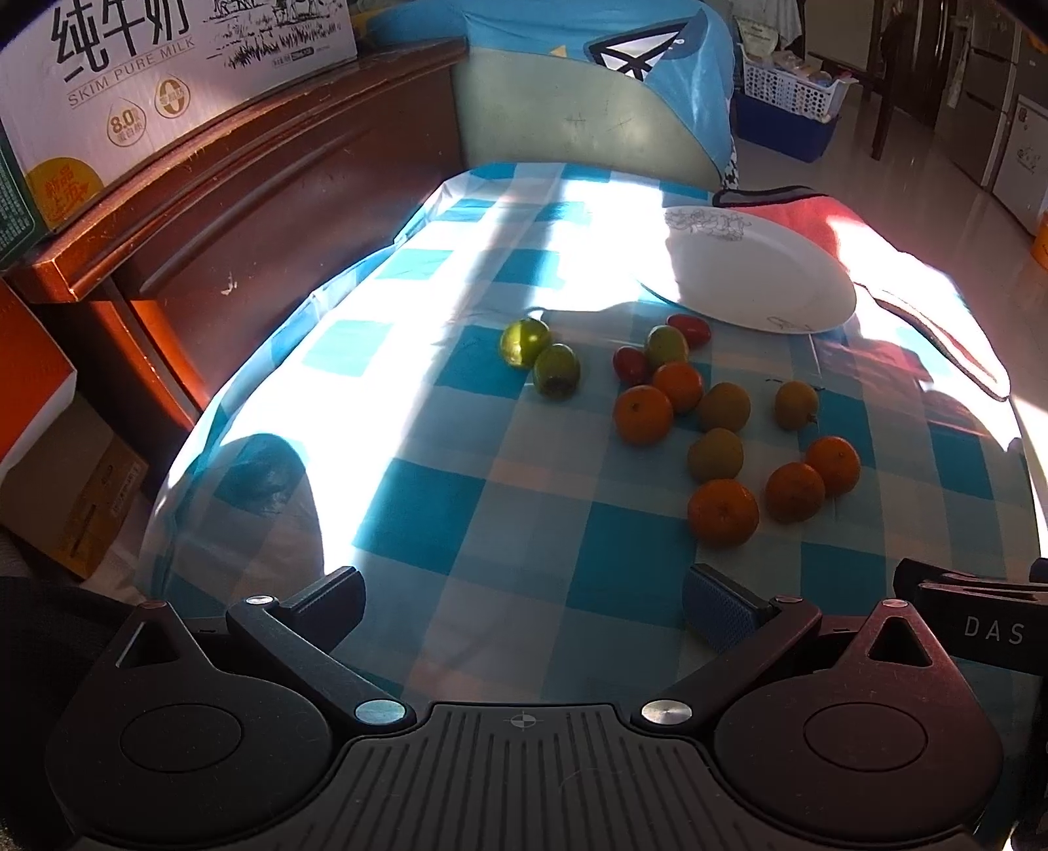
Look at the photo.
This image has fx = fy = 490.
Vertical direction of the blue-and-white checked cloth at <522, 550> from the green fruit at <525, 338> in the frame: down
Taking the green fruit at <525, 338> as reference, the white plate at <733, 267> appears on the right side in the photo.
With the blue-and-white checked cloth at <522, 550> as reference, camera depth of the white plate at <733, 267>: farther.
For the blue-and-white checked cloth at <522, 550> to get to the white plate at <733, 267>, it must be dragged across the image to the right.
